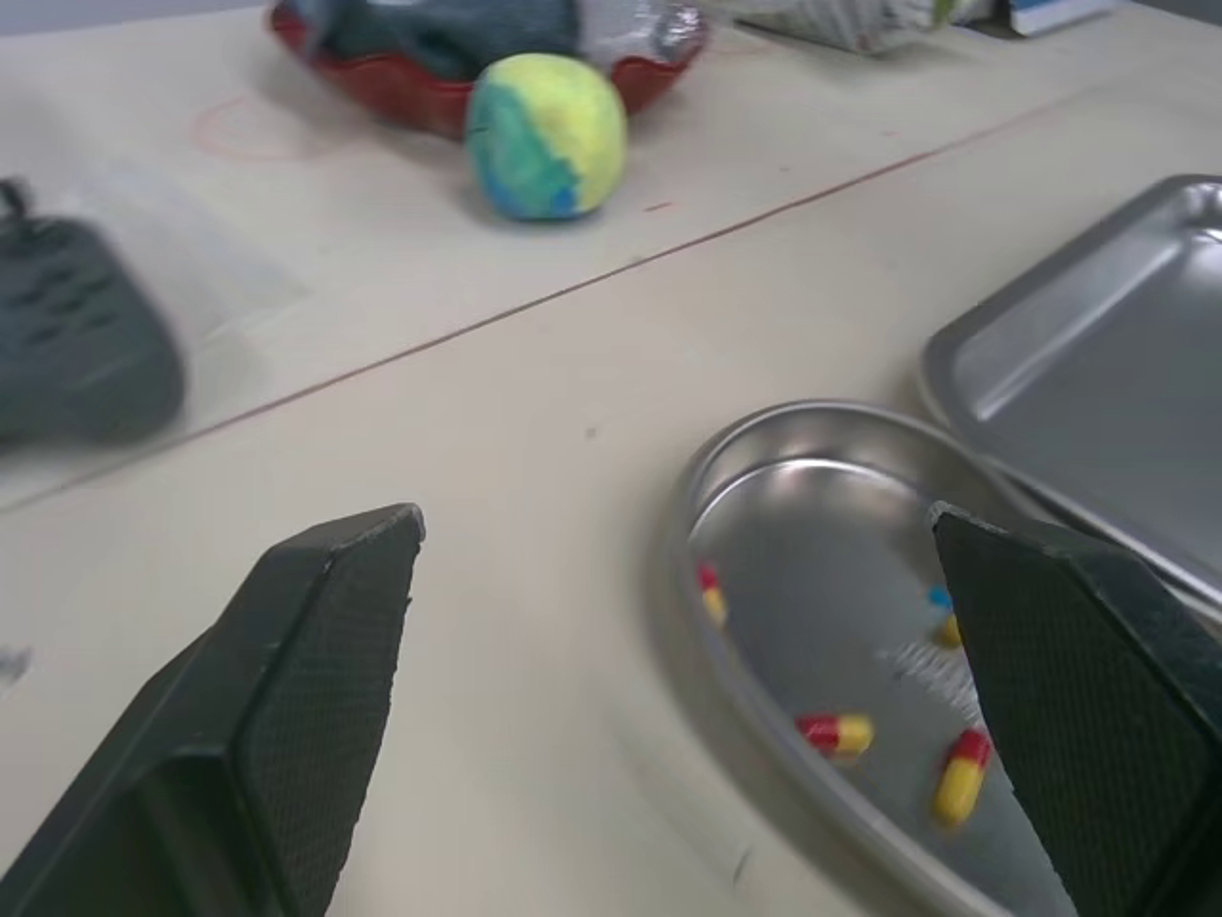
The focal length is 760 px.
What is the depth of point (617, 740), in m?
0.176
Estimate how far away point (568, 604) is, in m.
0.201
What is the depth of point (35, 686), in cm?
17.6
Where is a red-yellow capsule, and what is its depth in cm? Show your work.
Location: (961, 784)
Edge pixels: (946, 826), (978, 732)
Span in pixels = √((978 - 946)² + (826 - 732)²) = 99 px
Actual span ≈ 2.4 cm
Distance from the camera = focal length · actual span / span in pixels = 760 · 2.4 / 99 = 18.4 cm
